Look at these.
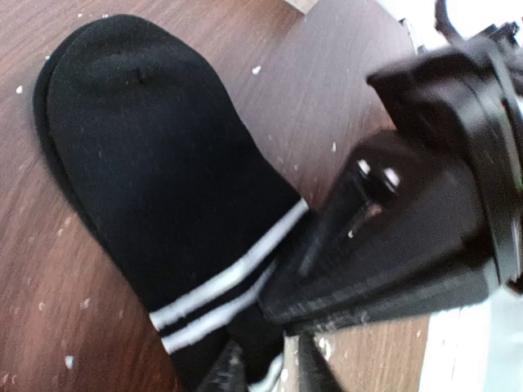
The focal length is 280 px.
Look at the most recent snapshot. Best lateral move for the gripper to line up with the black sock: left.
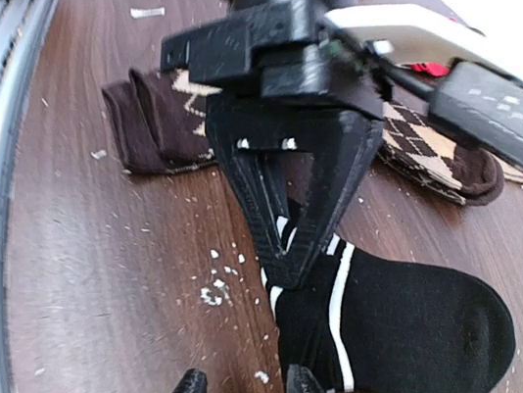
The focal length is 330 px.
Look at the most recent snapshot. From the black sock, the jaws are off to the left as seen in the photo.
